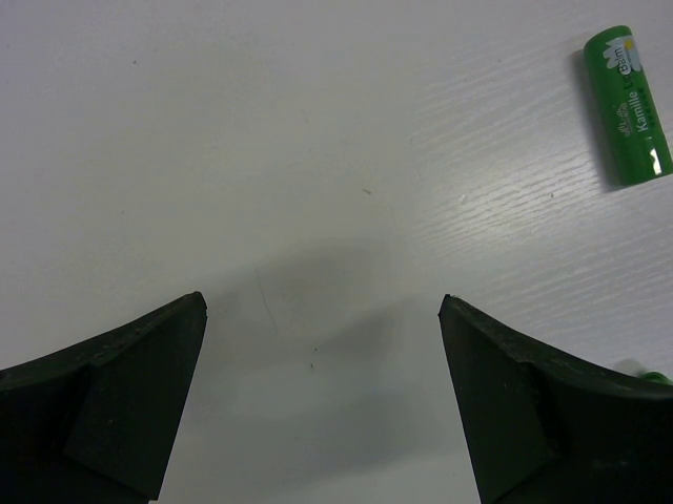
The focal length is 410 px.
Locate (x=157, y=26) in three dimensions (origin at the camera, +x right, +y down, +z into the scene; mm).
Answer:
(-100, -123, 222)

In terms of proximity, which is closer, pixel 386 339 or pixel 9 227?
pixel 386 339

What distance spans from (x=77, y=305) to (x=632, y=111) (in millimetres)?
292

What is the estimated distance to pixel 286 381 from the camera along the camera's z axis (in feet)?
0.695

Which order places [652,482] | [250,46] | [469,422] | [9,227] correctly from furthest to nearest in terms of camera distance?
1. [9,227]
2. [250,46]
3. [469,422]
4. [652,482]

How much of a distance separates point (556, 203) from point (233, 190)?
0.523 ft

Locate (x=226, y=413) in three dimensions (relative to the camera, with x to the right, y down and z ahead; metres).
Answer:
(-0.060, 0.085, 0.217)

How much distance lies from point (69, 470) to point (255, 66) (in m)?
0.195

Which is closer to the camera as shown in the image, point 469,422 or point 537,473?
point 537,473

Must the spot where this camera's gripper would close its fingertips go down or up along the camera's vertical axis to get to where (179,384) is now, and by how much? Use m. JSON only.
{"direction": "down", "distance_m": 0.022}

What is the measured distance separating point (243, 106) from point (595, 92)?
0.169 metres

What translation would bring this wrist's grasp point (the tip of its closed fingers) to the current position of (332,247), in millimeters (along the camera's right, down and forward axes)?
(3, -21, 59)

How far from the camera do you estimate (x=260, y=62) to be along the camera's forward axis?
0.214 m

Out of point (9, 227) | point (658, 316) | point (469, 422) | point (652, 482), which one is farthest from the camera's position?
point (9, 227)

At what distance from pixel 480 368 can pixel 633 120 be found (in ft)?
0.458

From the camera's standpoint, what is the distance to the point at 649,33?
18.7 cm

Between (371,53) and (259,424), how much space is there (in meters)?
0.199

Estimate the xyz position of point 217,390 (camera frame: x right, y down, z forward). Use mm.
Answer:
(-65, 73, 217)

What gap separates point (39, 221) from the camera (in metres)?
0.232

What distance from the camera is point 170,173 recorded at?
22.1cm

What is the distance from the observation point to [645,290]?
0.614ft

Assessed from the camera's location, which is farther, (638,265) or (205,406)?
(205,406)

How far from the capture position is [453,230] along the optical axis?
200 mm

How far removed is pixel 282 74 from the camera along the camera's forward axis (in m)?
0.212

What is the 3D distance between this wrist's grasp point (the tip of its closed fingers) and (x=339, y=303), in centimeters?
5.9

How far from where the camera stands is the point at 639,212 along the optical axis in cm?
18.7

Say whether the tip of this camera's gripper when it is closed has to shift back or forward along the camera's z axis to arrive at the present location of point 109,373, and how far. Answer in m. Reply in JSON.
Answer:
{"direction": "back", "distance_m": 0.060}
